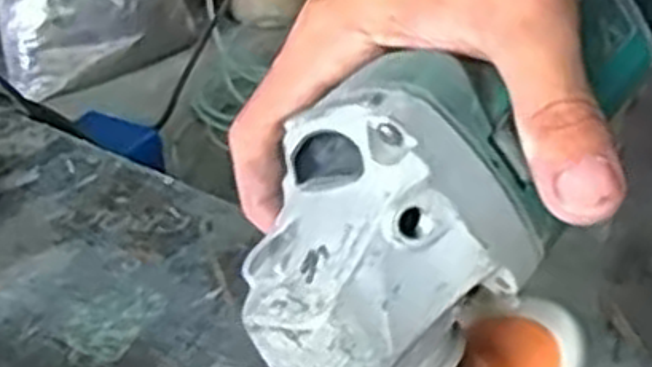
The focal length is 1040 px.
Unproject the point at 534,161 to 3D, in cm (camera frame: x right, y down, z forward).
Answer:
(5.5, -0.6, 27.8)

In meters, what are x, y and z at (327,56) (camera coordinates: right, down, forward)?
(0.000, -0.037, 0.310)

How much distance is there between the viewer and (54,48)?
2234 mm

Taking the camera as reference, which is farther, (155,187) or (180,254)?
(155,187)

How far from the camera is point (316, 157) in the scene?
0.313 metres

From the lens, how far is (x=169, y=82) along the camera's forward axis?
7.758 ft

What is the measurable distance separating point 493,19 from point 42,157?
345 mm

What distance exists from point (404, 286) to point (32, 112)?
1.299ft

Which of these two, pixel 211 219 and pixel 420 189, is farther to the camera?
pixel 211 219

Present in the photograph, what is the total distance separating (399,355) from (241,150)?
86 millimetres

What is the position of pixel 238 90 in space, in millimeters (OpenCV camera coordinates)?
(-189, -199, 2226)

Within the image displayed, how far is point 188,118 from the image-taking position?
207.6 centimetres

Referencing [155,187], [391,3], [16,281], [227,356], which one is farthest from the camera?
[155,187]

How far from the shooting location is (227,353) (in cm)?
42.1

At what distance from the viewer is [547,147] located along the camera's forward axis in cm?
27.5

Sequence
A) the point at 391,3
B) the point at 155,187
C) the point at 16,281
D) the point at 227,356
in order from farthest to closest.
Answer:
the point at 155,187
the point at 16,281
the point at 227,356
the point at 391,3

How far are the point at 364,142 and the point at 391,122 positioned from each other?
0.034ft

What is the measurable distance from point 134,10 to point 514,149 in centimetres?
212.5

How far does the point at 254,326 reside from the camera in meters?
0.289

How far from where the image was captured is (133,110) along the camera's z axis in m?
2.321

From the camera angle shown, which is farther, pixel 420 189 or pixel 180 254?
pixel 180 254

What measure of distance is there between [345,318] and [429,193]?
0.128ft

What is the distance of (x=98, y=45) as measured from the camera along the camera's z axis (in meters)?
2.276
